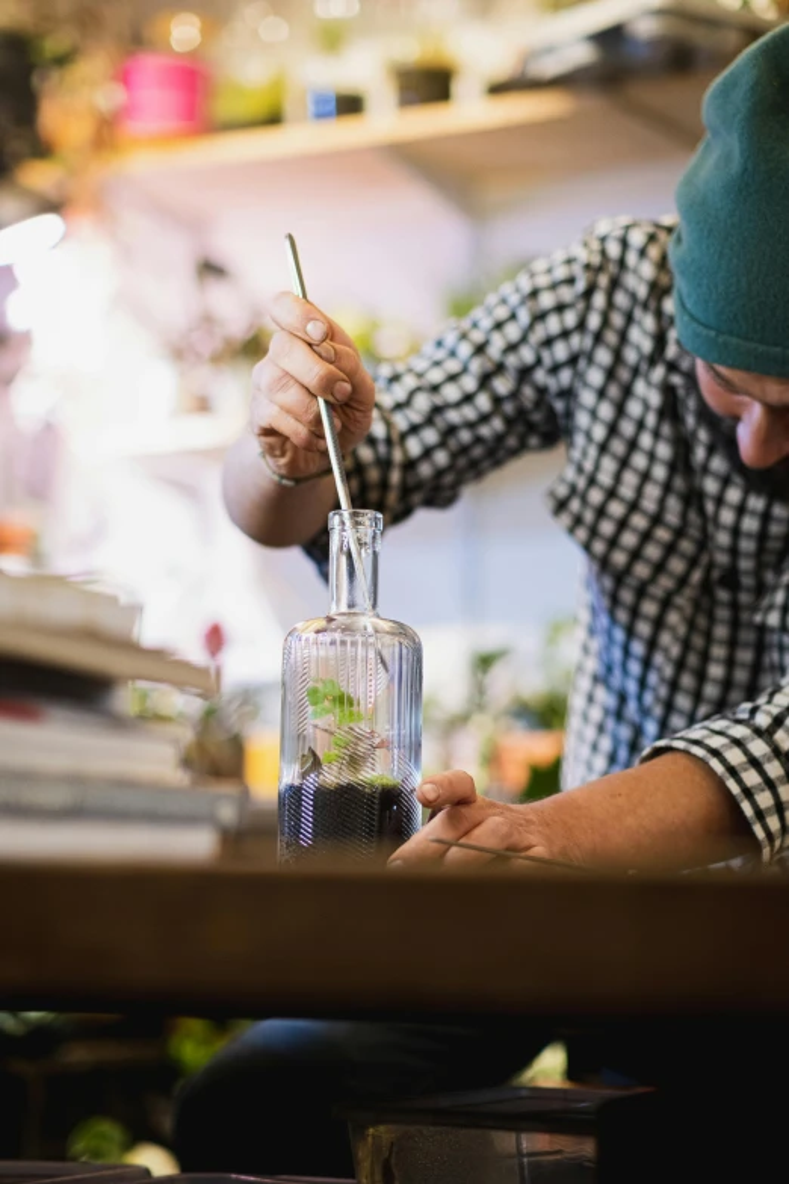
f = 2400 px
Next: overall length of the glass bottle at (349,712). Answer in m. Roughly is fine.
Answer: It comes to about 0.22 meters.
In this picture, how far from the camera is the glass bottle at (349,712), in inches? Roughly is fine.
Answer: Around 59 inches.
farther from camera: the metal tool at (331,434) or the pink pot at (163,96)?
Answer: I'd go with the pink pot.
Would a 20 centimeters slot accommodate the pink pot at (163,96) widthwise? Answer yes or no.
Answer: yes
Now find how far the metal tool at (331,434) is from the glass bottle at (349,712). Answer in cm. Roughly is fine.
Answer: Around 21 centimeters, point to point.
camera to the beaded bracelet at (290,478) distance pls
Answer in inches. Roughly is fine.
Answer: Its depth is about 68 inches.
